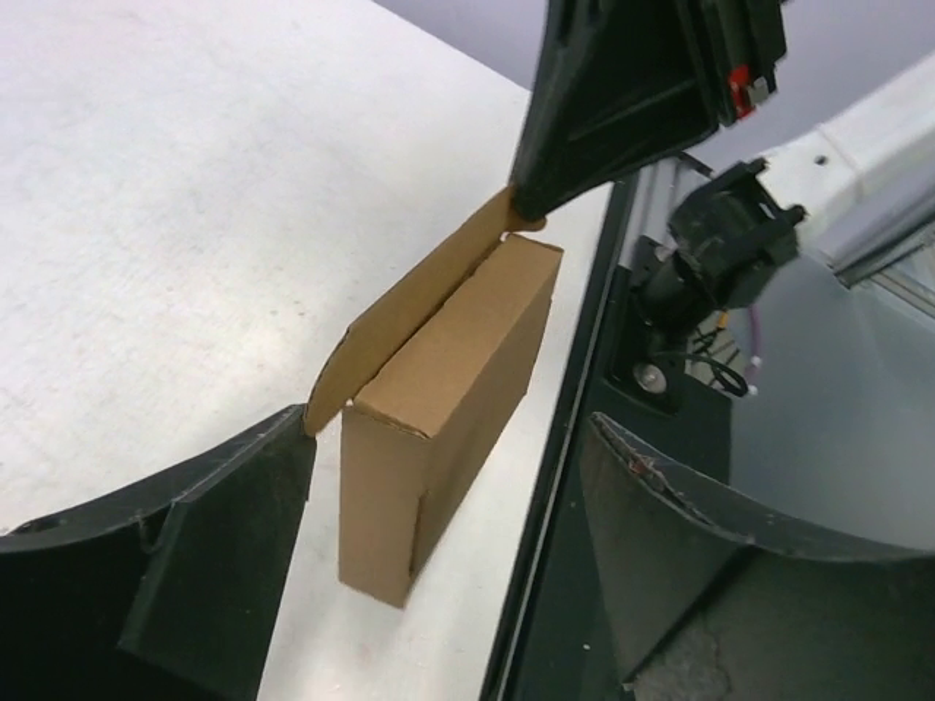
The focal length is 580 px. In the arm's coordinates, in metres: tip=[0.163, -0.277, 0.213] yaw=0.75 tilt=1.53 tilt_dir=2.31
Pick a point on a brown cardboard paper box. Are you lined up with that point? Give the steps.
Brown cardboard paper box: at (427, 376)
Going straight down, the gripper lands at: (436, 435)
Offset right in the image: about -0.003 m
Offset up in the image: about 0.020 m
Image right, in the arm's axes = (cos(yaw), sin(yaw)) = (cos(0.75), sin(0.75)) = (0.732, 0.682)
Image up, in the arm's axes = (-sin(yaw), cos(yaw)) = (-0.682, 0.732)
Move = offset right * image right + offset up * image up = -0.003 * (0.732, 0.682) + 0.020 * (-0.682, 0.732) = (-0.016, 0.013) m
Goal = tip + move = (0.163, -0.277) + (-0.016, 0.013) = (0.147, -0.264) m
Length of the move = sqrt((-0.016)^2 + 0.013^2) = 0.021 m
Lined up (within 0.02 m)? 0.021 >= 0.02, so no
